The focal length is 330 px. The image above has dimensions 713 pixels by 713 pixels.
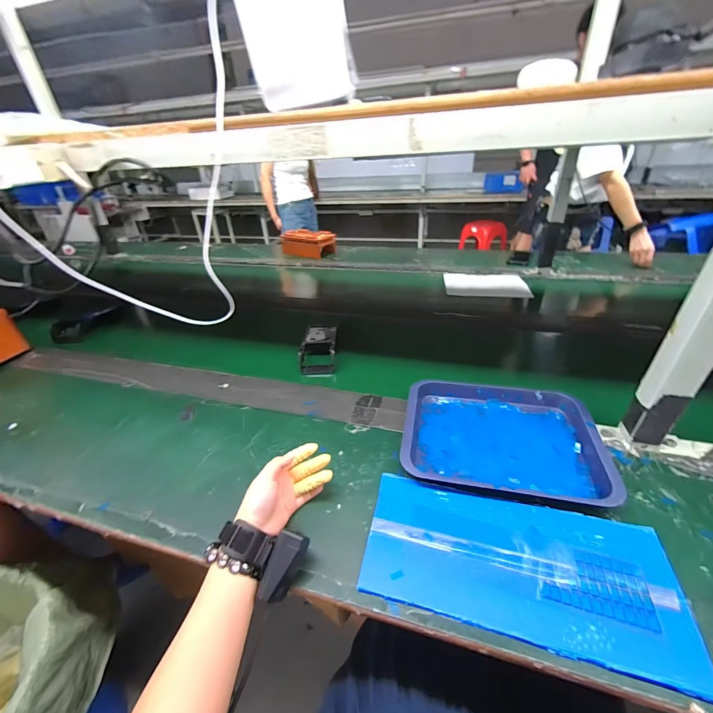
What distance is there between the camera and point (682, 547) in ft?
1.27

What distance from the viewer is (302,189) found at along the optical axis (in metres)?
2.46

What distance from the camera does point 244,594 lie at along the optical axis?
0.35 meters

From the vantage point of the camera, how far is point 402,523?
0.42m

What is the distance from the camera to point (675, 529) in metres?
0.40

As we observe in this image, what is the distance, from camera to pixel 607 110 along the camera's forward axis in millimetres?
343

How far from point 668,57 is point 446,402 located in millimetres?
1631

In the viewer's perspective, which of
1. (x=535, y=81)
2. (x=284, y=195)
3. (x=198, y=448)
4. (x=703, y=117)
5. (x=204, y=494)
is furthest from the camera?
(x=284, y=195)

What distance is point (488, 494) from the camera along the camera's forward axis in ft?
1.48

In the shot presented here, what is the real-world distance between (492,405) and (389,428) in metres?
0.20

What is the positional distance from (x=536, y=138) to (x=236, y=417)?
61.2cm

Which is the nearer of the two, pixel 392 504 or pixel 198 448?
pixel 392 504

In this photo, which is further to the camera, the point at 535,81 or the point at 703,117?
the point at 535,81

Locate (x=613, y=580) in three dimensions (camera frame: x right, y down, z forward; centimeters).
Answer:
(27.8, 24.2, 35.4)

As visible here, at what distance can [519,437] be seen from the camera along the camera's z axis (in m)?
0.53

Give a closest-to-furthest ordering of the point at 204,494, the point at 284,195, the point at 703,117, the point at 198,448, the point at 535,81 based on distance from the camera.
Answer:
the point at 703,117 → the point at 535,81 → the point at 204,494 → the point at 198,448 → the point at 284,195

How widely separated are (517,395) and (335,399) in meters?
0.33

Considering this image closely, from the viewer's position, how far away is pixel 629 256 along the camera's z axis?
4.224ft

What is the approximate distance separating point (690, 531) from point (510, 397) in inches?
10.52

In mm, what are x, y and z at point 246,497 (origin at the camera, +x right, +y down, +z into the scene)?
(-134, 172, 401)

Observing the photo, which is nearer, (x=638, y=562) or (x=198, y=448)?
(x=638, y=562)

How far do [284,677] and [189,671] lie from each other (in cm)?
87.6

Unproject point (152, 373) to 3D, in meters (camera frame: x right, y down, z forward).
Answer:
(-0.470, 0.038, 0.754)
